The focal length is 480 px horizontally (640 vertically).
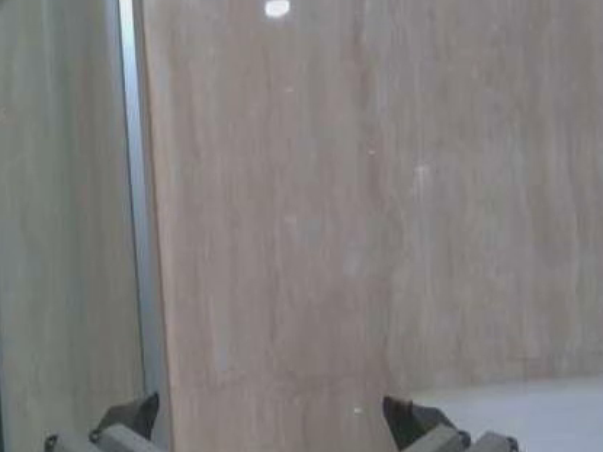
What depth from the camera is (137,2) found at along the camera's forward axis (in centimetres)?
71.4

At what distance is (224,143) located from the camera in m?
0.711

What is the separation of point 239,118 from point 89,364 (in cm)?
34.3

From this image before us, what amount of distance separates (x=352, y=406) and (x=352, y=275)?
0.143m

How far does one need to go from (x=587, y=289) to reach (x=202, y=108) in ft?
2.034

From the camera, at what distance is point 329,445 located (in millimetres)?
675

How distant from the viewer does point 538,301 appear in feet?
2.466

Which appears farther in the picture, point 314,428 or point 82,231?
point 314,428

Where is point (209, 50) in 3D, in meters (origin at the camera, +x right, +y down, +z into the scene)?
(-0.143, -0.202, 0.726)

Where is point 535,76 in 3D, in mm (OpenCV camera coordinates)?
(346, -166, 750)

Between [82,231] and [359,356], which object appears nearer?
[82,231]

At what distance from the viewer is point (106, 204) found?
2.003 feet

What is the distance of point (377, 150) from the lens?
0.718 meters

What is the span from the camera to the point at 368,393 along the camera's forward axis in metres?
0.687

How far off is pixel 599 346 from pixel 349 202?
0.412m

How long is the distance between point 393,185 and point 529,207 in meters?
0.217

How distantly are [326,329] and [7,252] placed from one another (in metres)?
0.429

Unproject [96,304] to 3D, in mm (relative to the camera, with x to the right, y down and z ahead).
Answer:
(-259, 74, 566)

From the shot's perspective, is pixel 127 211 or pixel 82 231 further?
pixel 127 211

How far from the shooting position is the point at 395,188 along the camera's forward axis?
0.712 meters

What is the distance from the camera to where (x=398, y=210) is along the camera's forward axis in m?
0.709
